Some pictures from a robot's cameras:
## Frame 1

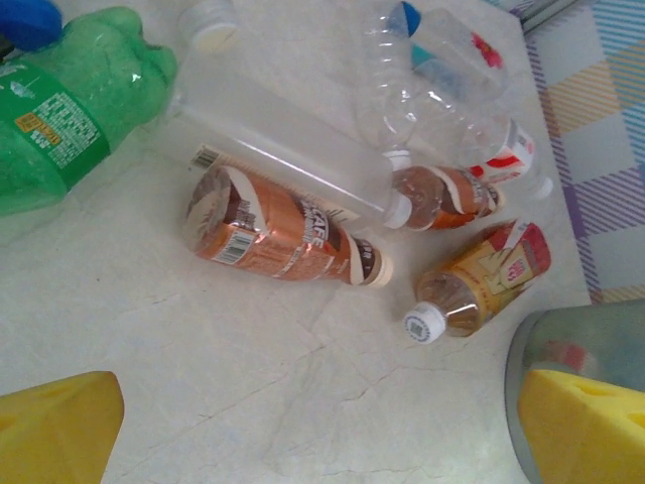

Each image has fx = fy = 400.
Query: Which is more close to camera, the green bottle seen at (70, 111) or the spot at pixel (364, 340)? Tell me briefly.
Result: Closer: the green bottle seen at (70, 111)
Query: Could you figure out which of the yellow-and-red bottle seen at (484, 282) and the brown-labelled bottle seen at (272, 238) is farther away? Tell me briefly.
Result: The more distant is the yellow-and-red bottle.
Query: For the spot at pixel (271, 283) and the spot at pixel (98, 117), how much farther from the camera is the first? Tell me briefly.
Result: The spot at pixel (271, 283) sits 3.7in further back.
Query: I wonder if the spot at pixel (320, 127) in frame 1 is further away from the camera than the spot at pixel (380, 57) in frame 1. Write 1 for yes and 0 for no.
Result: 0
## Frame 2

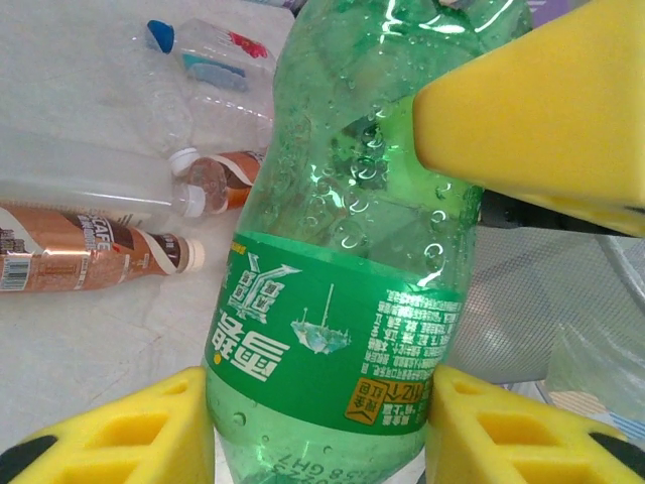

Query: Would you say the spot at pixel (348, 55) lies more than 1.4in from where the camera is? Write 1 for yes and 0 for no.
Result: 1
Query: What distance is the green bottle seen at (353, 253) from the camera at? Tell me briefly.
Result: It's roughly 3.0in from the lens.
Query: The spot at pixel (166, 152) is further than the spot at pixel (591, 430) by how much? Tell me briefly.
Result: Close to 13.4in.
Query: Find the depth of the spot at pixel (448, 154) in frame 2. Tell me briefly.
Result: Approximately 2.8in.
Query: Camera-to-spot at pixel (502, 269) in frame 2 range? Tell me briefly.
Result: It's roughly 13.6in from the lens.
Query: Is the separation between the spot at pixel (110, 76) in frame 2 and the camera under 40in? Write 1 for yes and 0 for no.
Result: 1
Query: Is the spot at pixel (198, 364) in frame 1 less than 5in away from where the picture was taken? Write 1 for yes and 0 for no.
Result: 0
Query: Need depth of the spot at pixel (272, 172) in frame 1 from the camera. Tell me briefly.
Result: Roughly 10.2in.
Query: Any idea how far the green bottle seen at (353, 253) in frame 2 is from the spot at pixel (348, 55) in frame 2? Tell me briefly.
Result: Best guess: 1.7in.
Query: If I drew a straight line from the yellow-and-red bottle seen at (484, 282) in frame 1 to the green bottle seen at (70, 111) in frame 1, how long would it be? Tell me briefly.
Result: Roughly 12.2in in a straight line.
